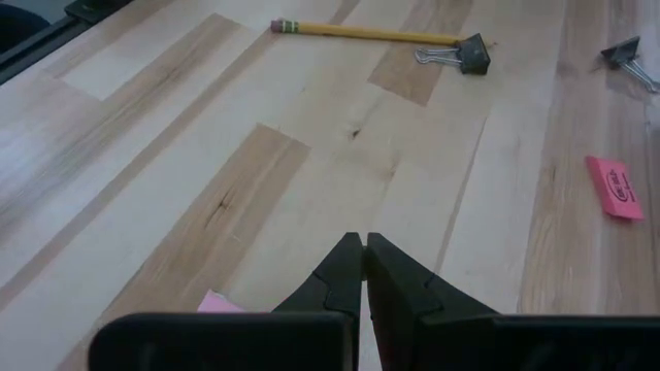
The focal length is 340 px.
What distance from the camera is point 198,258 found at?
6.50 inches

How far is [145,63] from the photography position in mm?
223

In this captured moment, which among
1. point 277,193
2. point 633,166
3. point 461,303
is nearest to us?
point 461,303

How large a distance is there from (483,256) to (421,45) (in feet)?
0.584

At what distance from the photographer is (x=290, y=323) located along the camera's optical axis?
35 mm

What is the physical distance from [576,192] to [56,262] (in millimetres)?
301

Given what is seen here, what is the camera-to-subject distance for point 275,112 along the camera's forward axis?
0.218m

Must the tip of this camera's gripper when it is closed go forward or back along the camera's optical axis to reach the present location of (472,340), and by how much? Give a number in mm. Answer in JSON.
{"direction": "back", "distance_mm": 68}

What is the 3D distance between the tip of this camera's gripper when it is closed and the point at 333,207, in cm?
8.1

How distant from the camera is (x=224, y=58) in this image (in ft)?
0.772

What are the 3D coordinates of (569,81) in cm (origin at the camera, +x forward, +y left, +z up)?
(28.0, -20.1, 9.0)

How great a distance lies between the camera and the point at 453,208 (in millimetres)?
201

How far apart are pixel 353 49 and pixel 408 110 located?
0.069 metres

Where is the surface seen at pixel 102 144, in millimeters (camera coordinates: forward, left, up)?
(188, 130, 25)

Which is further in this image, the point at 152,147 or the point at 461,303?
the point at 152,147

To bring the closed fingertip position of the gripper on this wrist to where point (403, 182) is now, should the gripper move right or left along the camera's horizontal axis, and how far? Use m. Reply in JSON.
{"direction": "right", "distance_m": 0.033}

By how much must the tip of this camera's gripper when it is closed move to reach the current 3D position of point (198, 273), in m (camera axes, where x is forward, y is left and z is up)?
(0.052, 0.075, -0.023)

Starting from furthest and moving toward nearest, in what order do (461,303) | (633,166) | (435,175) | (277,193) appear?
(633,166) → (435,175) → (277,193) → (461,303)

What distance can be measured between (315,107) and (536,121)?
0.167m

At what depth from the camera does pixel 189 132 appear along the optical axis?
0.200m

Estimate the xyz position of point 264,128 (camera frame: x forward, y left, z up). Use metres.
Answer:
(0.210, 0.042, 0.037)

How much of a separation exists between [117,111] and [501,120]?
0.847 ft

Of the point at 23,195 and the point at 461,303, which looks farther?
the point at 23,195

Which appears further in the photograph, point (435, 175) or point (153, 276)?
point (435, 175)

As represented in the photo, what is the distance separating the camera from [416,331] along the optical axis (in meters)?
0.060

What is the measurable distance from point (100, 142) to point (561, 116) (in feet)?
1.041

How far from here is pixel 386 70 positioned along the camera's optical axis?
0.830ft
